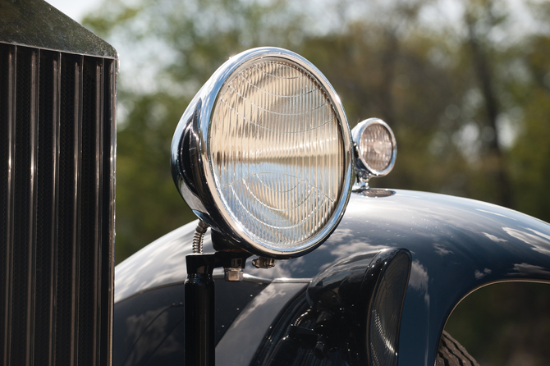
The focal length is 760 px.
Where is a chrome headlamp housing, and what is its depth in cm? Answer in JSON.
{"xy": [266, 154], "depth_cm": 105.1}
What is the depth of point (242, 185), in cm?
101.9
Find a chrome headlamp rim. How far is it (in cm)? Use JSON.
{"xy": [204, 166], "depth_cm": 95.3}
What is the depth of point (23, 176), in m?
1.015
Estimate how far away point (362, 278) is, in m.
1.156
